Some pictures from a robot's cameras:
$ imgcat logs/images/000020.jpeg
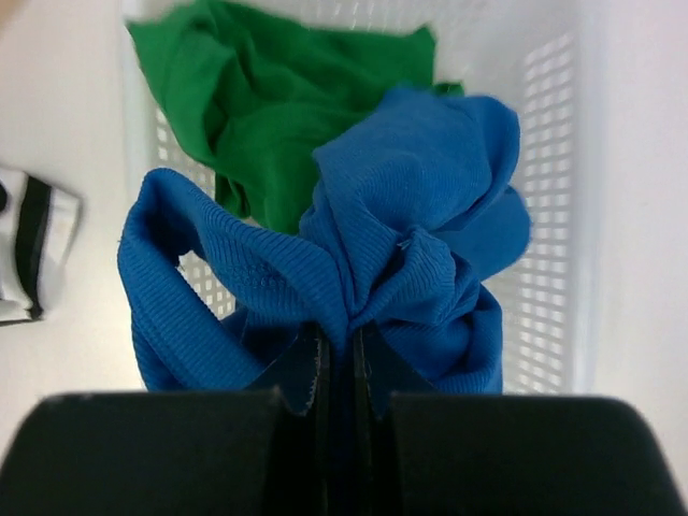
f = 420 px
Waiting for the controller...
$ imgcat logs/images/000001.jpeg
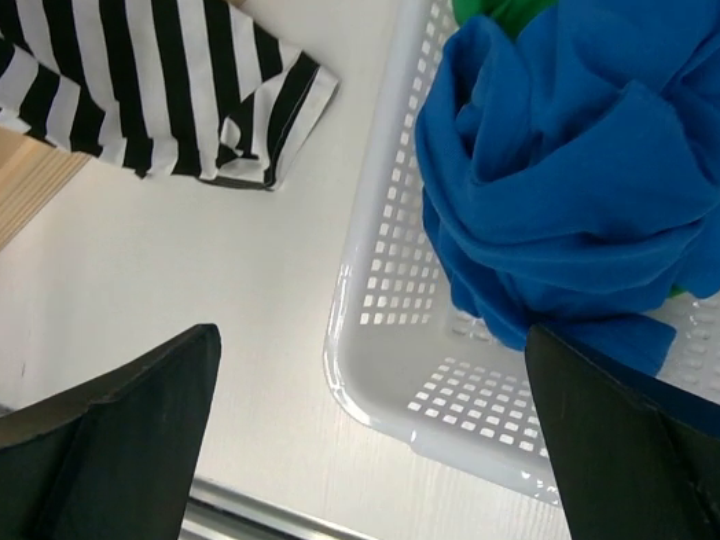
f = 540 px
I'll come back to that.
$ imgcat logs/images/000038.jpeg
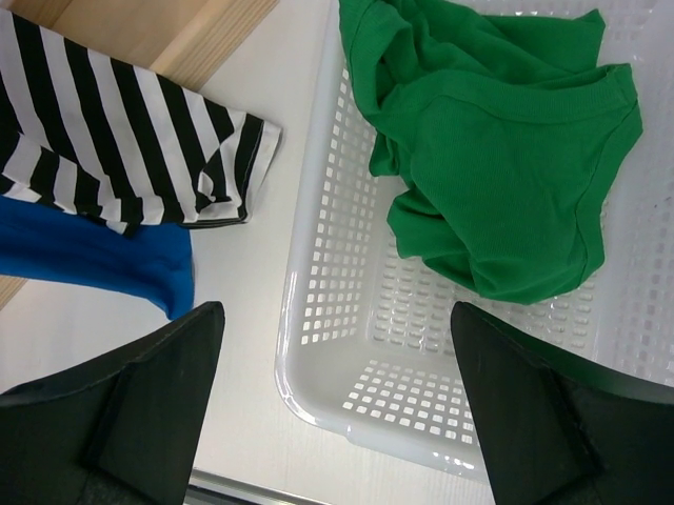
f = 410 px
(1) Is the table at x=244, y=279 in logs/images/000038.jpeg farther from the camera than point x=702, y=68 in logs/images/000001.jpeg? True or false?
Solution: True.
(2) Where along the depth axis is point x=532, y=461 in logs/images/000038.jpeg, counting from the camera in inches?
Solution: Approx. 3.5 inches.
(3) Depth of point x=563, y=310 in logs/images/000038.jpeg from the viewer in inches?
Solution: Approx. 12.9 inches.
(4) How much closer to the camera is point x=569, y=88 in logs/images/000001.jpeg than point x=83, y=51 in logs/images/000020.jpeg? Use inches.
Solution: 3.7 inches.
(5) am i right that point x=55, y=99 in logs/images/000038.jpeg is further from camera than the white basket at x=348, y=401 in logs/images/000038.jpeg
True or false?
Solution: True.
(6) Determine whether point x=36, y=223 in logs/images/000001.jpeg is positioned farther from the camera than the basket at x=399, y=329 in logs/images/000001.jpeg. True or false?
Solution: True.
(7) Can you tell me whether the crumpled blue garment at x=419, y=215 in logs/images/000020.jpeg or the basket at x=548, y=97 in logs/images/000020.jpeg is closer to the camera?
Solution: The crumpled blue garment.
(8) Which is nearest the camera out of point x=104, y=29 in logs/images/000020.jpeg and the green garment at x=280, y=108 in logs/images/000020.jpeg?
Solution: The green garment at x=280, y=108 in logs/images/000020.jpeg.
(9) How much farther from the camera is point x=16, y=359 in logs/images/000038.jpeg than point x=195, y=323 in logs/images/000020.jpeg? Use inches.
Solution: 16.0 inches.
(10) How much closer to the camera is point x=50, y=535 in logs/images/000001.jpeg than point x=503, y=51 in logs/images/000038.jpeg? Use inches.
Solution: 8.9 inches.
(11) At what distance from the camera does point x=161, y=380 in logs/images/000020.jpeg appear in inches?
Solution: Approx. 4.8 inches.
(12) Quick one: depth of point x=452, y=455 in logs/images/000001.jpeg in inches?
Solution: Approx. 10.7 inches.
